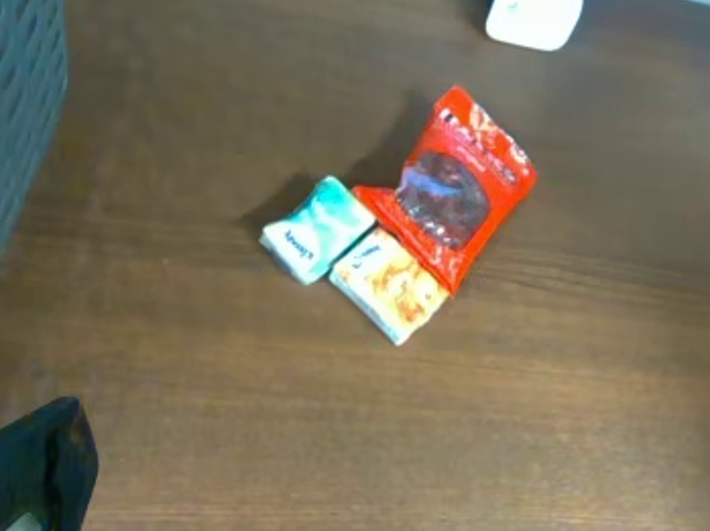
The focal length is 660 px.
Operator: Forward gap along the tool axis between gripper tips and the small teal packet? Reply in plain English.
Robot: 13.9 inches in the pointing direction.
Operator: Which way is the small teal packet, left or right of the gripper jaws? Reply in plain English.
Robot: I'm going with left.
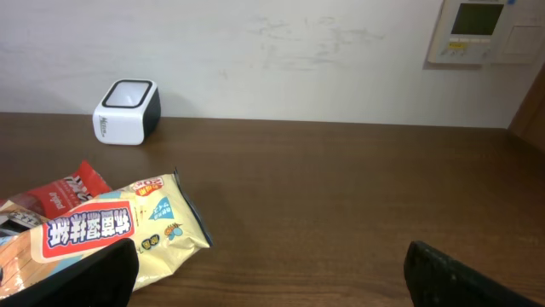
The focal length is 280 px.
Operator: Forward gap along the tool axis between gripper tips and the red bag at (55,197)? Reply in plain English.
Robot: 7.6 inches in the pointing direction.
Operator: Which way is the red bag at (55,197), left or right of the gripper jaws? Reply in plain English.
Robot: I'm going with left.
